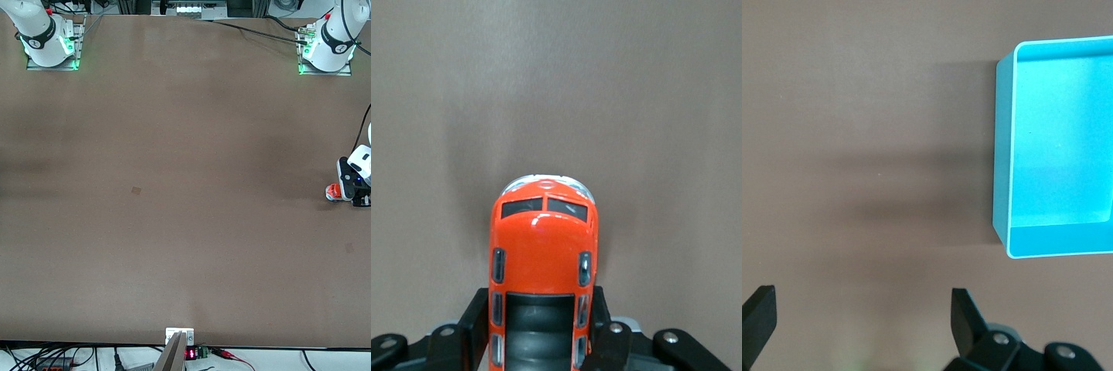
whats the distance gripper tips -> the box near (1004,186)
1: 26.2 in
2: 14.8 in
2

